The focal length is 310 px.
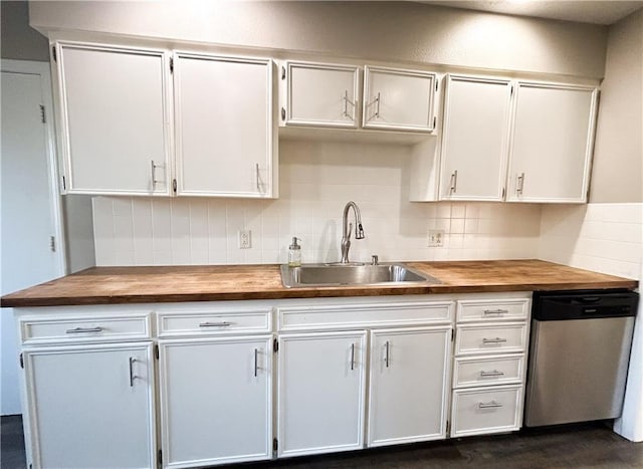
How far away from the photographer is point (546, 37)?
1887mm

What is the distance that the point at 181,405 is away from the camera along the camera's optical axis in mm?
1488

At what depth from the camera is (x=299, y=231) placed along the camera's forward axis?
2.14 m

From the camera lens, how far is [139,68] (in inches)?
62.7

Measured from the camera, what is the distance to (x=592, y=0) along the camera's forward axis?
5.63ft

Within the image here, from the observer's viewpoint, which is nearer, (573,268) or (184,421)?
(184,421)

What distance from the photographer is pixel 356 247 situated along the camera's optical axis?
2213mm

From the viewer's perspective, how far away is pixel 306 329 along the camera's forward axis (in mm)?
1534

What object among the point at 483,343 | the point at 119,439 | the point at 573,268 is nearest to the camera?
the point at 119,439

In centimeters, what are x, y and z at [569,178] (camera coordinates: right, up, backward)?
(164, 37, -204)

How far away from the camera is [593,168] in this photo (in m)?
2.06

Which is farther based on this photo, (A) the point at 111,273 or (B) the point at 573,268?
(B) the point at 573,268

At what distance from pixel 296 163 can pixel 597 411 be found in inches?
95.0

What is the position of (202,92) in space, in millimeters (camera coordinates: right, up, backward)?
(-635, 756, -1647)

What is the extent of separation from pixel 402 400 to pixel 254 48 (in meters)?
2.05

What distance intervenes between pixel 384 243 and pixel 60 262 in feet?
7.02

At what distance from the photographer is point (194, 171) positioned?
170 centimetres

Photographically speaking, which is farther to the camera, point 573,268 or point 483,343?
point 573,268

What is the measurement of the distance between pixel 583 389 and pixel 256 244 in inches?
85.9

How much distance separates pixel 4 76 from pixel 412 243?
9.10ft

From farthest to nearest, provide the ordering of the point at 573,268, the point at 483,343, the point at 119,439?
1. the point at 573,268
2. the point at 483,343
3. the point at 119,439

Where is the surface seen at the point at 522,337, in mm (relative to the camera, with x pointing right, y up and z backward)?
(1154, -593, -1769)

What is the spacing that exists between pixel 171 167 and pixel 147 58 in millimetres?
553
